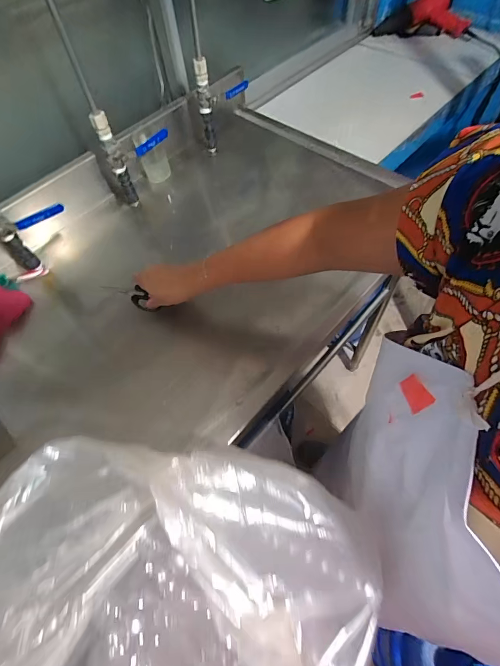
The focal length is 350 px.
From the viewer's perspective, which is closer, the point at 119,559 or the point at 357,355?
the point at 119,559

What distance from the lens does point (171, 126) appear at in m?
0.84

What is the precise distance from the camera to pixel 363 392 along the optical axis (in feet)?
4.98

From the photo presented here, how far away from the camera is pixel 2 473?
0.87 metres

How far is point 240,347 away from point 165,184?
47.1cm

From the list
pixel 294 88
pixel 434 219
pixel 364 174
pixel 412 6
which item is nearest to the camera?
pixel 434 219

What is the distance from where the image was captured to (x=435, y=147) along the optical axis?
4.182 feet

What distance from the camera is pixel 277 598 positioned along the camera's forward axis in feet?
0.90

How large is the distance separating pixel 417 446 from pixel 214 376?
408 millimetres

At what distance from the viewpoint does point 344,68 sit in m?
1.15

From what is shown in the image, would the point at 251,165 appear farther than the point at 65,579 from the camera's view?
Yes

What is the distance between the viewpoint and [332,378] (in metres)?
1.51

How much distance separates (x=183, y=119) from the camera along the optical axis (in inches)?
33.09

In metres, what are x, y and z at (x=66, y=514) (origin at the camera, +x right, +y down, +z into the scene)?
(-0.154, 0.153, 0.304)

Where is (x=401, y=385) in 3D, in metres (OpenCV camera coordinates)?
(0.129, 0.045, 0.303)

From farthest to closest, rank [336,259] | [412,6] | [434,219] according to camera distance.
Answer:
[412,6], [336,259], [434,219]

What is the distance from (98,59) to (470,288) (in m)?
0.94

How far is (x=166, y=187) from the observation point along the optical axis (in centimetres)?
86.1

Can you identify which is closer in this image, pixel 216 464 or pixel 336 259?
pixel 216 464

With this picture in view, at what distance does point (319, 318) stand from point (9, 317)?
0.58 m

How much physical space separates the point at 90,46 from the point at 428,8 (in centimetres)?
113.5

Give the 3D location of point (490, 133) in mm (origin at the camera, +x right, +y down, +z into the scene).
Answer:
(170, -142, 247)

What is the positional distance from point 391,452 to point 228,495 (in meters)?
0.15
